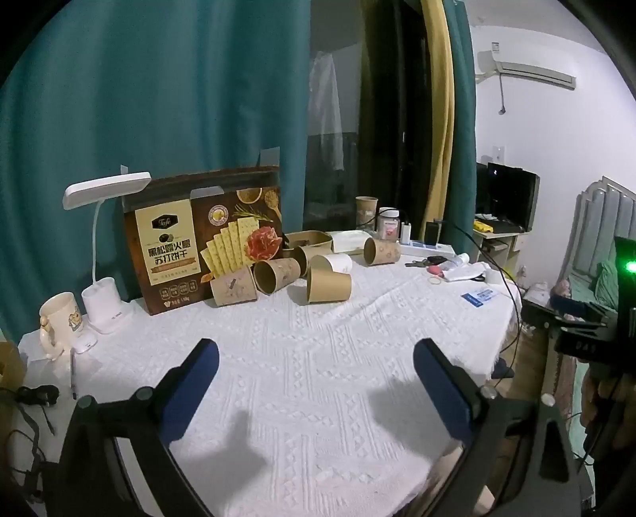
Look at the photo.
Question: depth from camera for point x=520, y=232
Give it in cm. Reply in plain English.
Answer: The distance between the lens and point x=520, y=232 is 124.7cm.

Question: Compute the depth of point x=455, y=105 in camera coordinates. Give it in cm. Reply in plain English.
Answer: Measured from the camera, point x=455, y=105 is 84.6cm away.

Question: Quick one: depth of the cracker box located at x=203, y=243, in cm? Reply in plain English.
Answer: The cracker box located at x=203, y=243 sits 44.4cm from the camera.

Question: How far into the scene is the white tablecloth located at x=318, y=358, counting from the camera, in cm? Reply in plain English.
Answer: In camera coordinates, the white tablecloth located at x=318, y=358 has a depth of 35.1cm.

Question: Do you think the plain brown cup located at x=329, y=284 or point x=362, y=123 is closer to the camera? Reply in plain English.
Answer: In this photo, of the plain brown cup located at x=329, y=284 and point x=362, y=123, the one closer to the camera is the plain brown cup located at x=329, y=284.

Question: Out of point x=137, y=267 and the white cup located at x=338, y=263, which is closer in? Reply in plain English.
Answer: Depth-wise, of point x=137, y=267 and the white cup located at x=338, y=263, the nearer is point x=137, y=267.

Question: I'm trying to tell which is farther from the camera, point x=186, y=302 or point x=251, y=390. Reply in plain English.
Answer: Between point x=251, y=390 and point x=186, y=302, the one that lies farther from the camera is point x=186, y=302.

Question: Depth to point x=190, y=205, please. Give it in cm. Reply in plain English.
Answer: The depth of point x=190, y=205 is 40.2cm.

